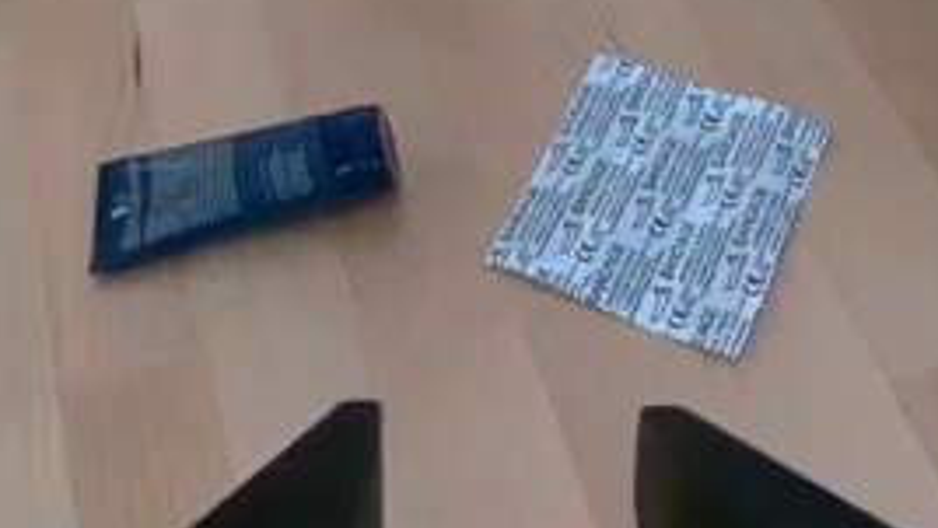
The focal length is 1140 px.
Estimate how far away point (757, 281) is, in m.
0.342
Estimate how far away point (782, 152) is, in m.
0.364
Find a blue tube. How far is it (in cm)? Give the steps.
Pixel: (243, 187)
Edge pixels: (96, 221), (393, 156)
Span in the image = sqrt((393 - 96)^2 + (221 - 156)^2) = 304 px
True span ≈ 10.2 cm
Depth = focal length * true span / span in the image = 1140 * 10.2 / 304 = 38.2 cm
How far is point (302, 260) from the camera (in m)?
0.364
